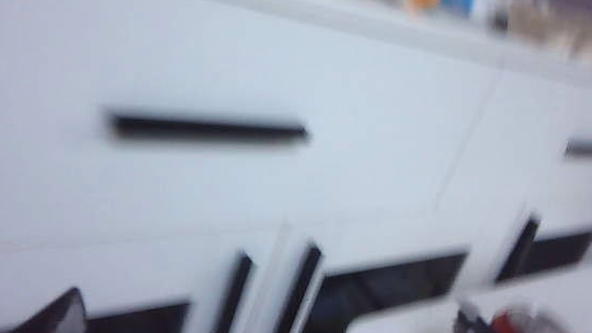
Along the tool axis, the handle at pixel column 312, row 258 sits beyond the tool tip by 28 centimeters.
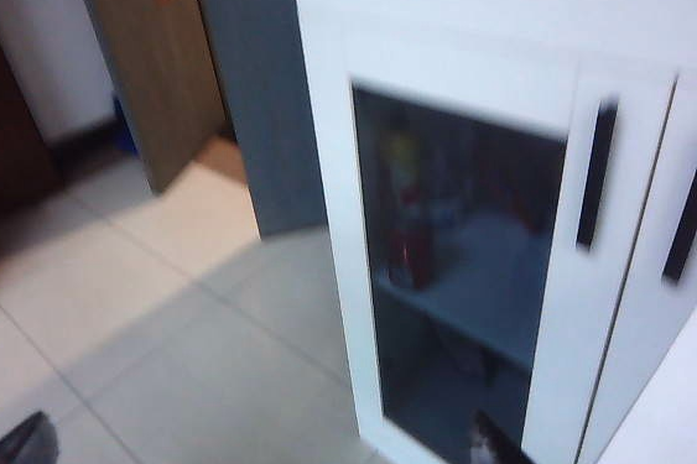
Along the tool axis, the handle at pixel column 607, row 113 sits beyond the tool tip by 36 centimeters.
